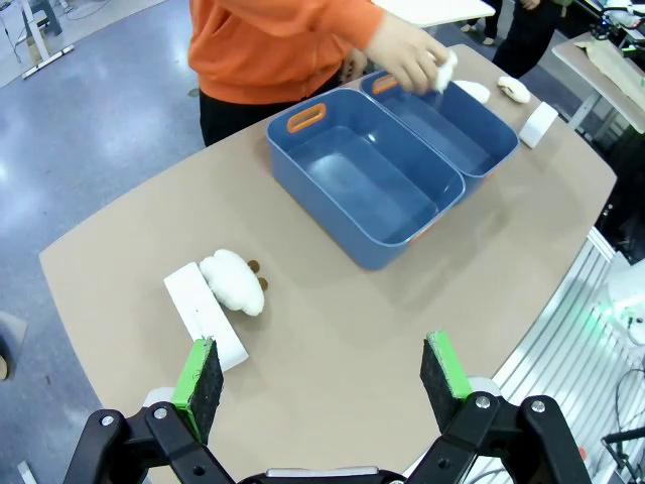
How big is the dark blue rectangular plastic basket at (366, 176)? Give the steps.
Real size ≈ 28.8 cm
Opposite edges: (299, 105), (422, 232)
Size in pixels = sqrt((422 - 299)^2 + (232 - 105)^2) = 177 px
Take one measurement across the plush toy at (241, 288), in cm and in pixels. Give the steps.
Real size ≈ 10.4 cm
Opposite edges: (217, 250), (258, 314)
Size in pixels = sqrt((258 - 217)^2 + (314 - 250)^2) = 76 px
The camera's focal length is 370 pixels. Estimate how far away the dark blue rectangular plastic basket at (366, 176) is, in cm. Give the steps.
Depth = focal length * real size / size in pixels = 370 * 28.8 / 177 = 60.2 cm
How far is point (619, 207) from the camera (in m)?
1.560
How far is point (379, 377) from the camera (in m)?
0.466
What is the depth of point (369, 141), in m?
0.648
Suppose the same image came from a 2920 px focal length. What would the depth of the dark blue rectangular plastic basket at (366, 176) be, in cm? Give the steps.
Depth = focal length * real size / size in pixels = 2920 * 28.8 / 177 = 475.1 cm
